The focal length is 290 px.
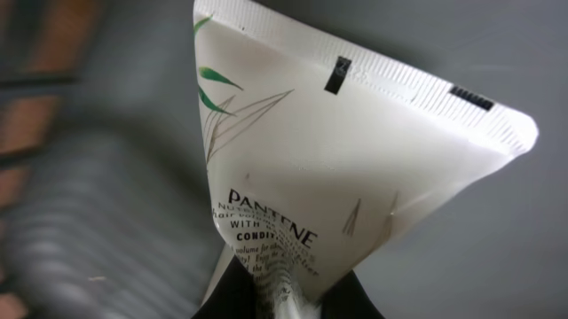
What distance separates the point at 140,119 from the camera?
11.1 cm

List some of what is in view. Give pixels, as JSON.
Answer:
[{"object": "white Pantene tube", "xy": [337, 168]}]

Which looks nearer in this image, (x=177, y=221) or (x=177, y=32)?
(x=177, y=32)

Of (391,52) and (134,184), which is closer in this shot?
(391,52)

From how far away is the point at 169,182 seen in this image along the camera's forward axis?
12.5 cm

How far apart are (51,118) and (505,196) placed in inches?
6.53

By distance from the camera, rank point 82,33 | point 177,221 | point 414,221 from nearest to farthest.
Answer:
point 82,33 → point 414,221 → point 177,221

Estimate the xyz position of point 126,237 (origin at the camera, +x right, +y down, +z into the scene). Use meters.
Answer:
(-0.080, 0.039, 0.144)

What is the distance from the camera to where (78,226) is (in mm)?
140

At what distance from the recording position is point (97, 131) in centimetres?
11.3

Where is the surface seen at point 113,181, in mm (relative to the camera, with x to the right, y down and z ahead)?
(-77, 9, 128)

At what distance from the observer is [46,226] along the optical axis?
0.14m

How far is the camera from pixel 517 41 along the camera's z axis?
0.08 meters

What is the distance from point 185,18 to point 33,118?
0.06 meters

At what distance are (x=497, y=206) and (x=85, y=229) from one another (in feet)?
0.60

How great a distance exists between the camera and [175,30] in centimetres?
9.4

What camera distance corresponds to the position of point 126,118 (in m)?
0.11
